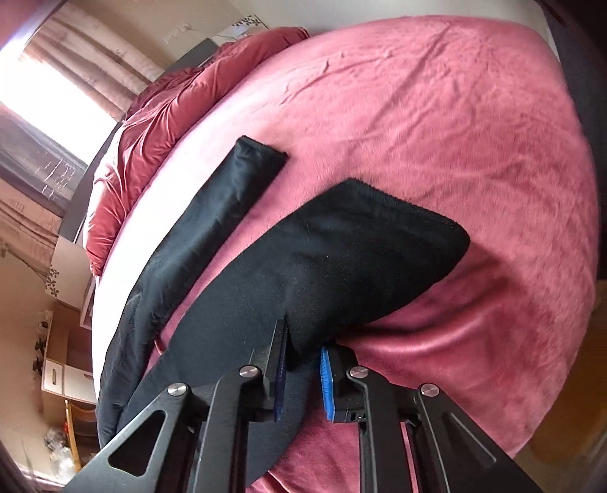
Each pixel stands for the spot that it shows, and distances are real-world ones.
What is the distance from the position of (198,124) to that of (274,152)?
749 mm

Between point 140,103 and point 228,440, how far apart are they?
182.9cm

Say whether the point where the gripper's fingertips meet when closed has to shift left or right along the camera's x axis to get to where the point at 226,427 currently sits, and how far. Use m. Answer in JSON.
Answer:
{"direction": "left", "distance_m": 0.022}

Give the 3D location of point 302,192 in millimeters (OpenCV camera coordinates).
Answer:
(2, -74, 233)

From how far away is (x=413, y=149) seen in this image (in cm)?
18.2

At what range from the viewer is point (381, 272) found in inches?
5.48

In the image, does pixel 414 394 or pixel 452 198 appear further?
pixel 452 198

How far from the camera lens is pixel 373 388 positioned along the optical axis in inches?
2.73

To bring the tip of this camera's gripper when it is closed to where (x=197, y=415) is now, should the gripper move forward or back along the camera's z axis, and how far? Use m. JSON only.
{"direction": "back", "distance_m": 0.066}

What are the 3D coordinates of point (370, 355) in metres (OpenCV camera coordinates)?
(0.045, 0.059, 0.140)

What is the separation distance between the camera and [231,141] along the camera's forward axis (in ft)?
1.390

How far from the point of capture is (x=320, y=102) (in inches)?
11.94

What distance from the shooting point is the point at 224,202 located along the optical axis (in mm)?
272

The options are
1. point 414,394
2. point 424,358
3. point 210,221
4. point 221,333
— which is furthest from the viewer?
point 210,221

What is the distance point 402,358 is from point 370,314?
36 millimetres

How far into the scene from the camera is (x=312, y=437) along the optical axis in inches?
5.18

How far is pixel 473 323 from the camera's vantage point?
4.35 inches

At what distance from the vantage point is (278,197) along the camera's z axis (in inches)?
9.82

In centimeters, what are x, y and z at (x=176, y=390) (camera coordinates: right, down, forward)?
(-4.4, 4.4, 6.6)

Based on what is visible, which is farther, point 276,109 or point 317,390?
point 276,109

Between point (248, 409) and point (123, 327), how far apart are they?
345 millimetres

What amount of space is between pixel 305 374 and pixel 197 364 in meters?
0.117

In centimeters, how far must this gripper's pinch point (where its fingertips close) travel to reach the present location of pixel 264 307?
5.0

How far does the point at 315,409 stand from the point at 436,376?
82 mm

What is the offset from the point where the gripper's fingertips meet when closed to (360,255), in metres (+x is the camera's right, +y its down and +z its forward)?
(0.038, -0.043, 0.021)

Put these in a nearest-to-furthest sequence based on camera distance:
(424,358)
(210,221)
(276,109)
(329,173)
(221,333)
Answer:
(424,358), (221,333), (329,173), (210,221), (276,109)

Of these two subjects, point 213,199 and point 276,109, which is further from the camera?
point 276,109
